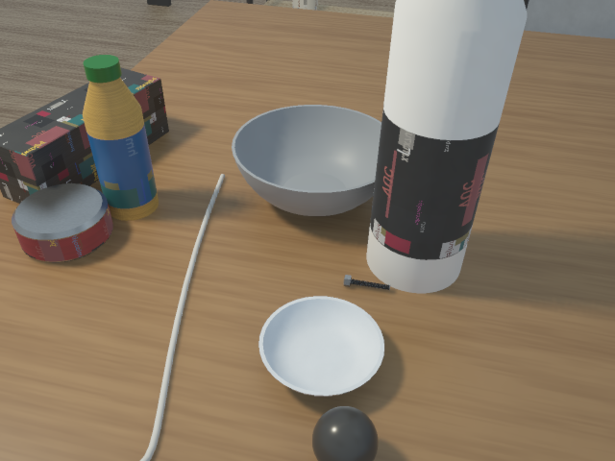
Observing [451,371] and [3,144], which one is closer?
[451,371]

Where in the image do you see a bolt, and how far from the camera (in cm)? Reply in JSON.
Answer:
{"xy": [362, 282], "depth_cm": 49.9}

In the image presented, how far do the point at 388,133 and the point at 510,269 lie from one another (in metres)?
0.19

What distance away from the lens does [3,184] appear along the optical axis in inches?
22.84

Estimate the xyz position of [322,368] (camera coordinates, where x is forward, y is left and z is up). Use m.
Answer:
(0.430, -0.011, -0.105)

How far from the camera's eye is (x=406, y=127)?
0.41m

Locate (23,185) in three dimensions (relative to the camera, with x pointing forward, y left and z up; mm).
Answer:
(562, 282, 44)

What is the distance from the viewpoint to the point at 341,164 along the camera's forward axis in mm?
637

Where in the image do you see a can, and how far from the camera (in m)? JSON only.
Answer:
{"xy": [62, 223], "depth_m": 0.510}

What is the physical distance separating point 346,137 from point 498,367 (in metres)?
0.31

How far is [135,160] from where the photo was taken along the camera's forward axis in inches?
21.01

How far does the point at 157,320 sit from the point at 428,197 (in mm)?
242

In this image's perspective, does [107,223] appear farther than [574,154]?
No

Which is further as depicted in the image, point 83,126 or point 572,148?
point 572,148

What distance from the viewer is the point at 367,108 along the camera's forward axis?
0.77 m

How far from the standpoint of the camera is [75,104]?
0.61 m

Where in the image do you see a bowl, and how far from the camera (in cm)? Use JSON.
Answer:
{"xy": [321, 346], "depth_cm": 44.6}

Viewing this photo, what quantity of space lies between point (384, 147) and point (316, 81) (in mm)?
422

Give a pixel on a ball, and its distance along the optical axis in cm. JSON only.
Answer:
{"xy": [345, 436], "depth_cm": 34.6}

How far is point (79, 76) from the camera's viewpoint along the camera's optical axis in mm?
2559

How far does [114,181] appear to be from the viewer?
54.0 centimetres
